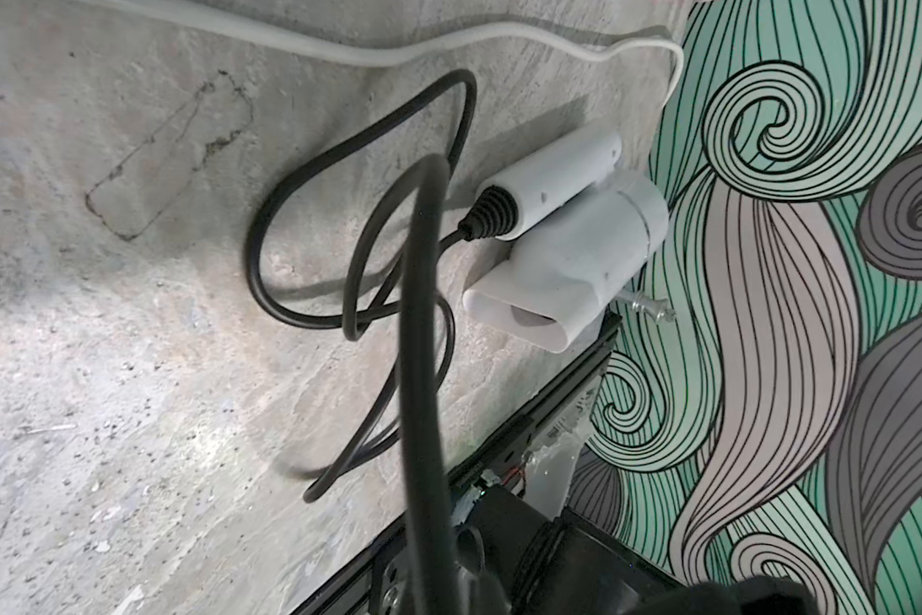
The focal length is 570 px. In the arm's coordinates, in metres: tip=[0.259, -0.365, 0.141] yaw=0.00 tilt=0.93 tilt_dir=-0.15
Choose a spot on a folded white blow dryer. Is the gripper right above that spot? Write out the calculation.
Folded white blow dryer: pixel (572, 234)
Where the gripper would land: (82, 305)
Offset right in the image ≈ 0.235 m
Offset up in the image ≈ -0.071 m, ignoring height (the point only appears above the landing spot because of the viewpoint)
Image right, in the arm's axes = (cos(yaw), sin(yaw)) = (cos(0.00), sin(0.00)) = (1.000, 0.000)
Image up, in the arm's axes = (-sin(yaw), cos(yaw)) = (0.000, 1.000)
Move = offset right · image right + offset up · image up = 0.235 · (1.000, 0.000) + (-0.071) · (0.000, 1.000) = (0.235, -0.071) m
Goal = tip + move = (0.259, -0.365) + (0.235, -0.071) = (0.494, -0.436) m
Distance to move = √(0.235² + (-0.071)²) = 0.245 m
Lined up (within 0.02 m)? 0.245 ≥ 0.02, so no
